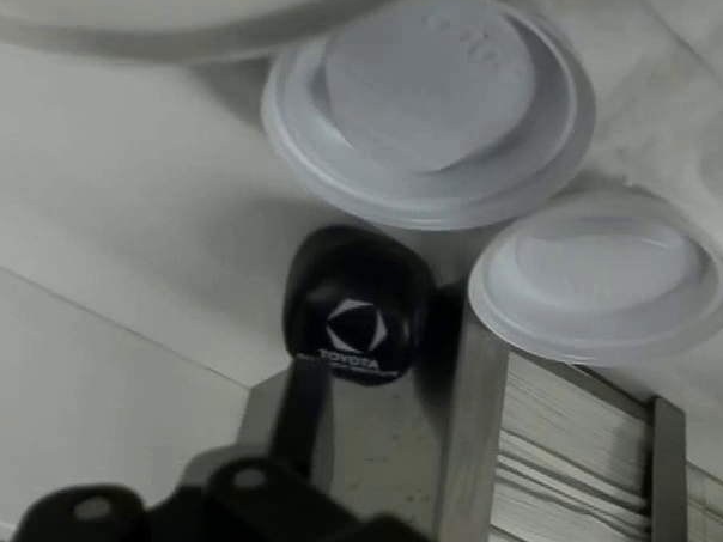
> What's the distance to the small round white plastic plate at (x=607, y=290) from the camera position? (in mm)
It's roughly 328 mm from the lens.
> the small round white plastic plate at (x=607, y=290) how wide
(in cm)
I'd say 8.8 cm.
